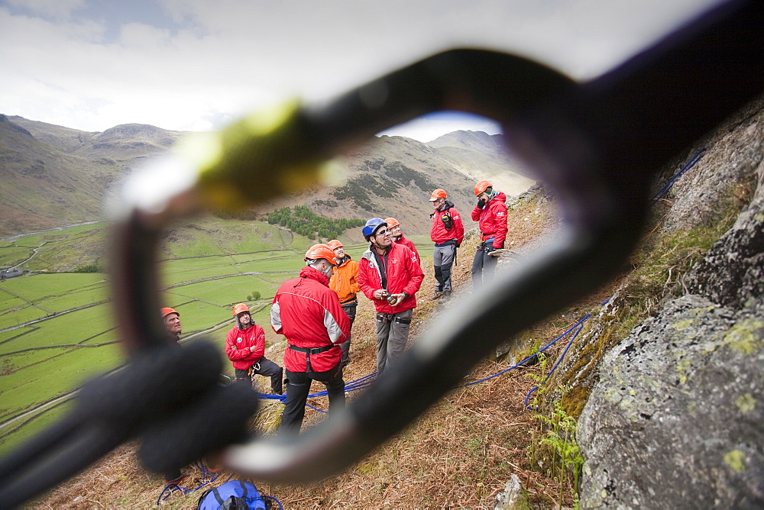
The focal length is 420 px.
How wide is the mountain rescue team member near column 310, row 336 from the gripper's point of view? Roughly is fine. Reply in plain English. It measures about 0.7 meters.
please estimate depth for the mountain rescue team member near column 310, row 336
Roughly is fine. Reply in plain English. 3.6 meters from the camera.
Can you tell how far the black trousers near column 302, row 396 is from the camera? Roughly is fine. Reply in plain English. Estimated at 3.6 meters.
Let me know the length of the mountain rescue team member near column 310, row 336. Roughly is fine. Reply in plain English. It's about 1.7 meters long.
